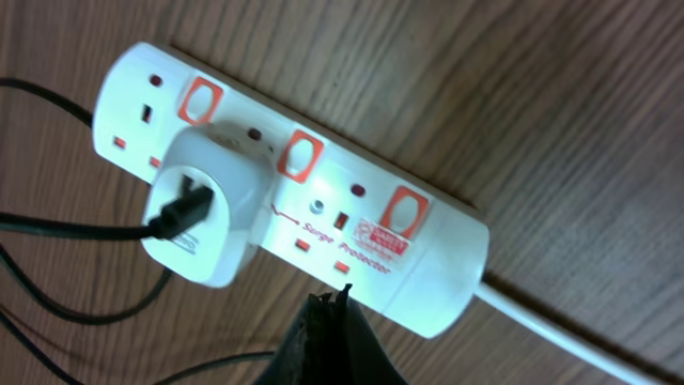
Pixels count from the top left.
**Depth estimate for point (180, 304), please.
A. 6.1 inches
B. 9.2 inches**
B. 9.2 inches

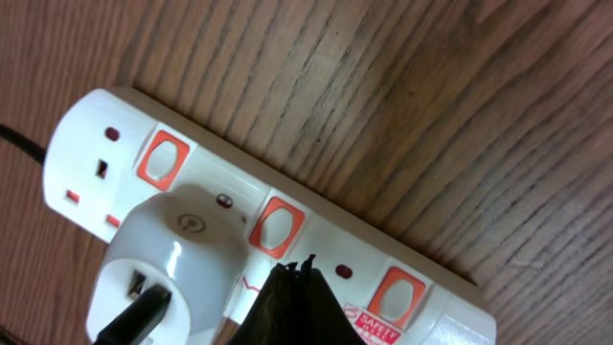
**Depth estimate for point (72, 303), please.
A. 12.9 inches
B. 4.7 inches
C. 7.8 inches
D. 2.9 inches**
C. 7.8 inches

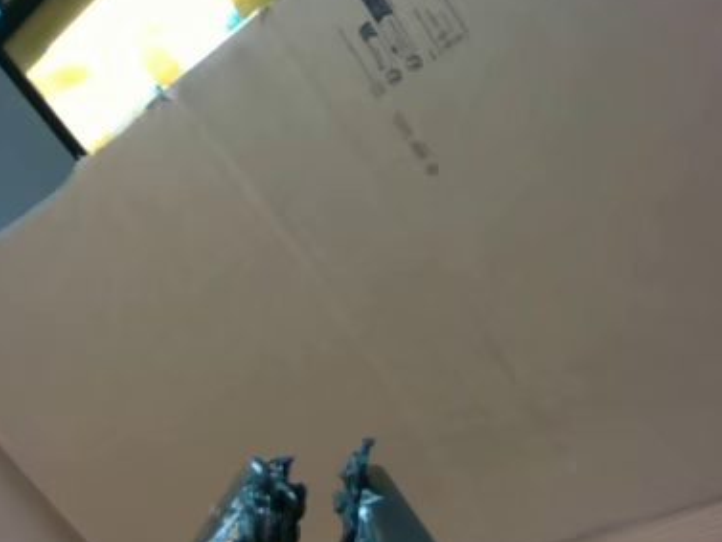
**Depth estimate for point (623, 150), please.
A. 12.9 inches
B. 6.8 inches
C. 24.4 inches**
C. 24.4 inches

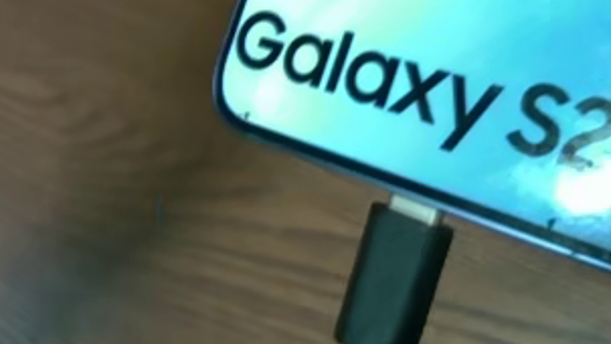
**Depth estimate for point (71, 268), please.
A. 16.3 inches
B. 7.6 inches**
A. 16.3 inches

